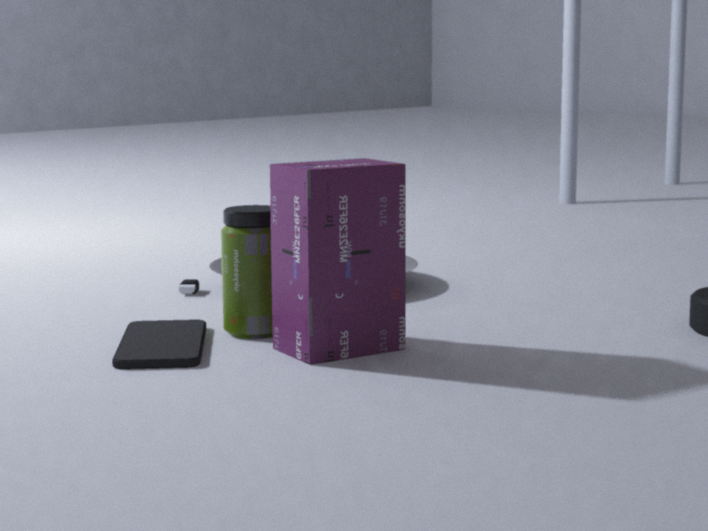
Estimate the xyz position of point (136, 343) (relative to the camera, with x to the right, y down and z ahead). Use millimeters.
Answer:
(-194, 69, 1086)

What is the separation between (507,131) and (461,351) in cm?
283.6

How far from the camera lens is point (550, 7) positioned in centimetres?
502.3

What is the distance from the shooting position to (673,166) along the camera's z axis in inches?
92.74

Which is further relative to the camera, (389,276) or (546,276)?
(546,276)

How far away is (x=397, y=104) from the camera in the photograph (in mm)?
5322

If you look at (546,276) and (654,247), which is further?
(654,247)

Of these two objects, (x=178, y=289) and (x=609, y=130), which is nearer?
(x=178, y=289)

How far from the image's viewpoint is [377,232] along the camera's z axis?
3.466 ft

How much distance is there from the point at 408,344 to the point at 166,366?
0.223 meters

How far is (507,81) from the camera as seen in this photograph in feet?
17.108

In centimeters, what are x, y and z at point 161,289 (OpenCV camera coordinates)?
(-21.6, 2.7, 137.0)

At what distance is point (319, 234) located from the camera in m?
1.026

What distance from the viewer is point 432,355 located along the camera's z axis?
1.069 metres

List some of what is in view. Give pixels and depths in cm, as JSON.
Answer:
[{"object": "phone", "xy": [161, 344], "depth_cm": 108.0}, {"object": "plug", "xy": [189, 287], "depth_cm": 132.8}]

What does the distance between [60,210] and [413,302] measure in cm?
94.0

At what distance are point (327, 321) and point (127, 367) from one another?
0.565ft

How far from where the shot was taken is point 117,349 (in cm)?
106.4
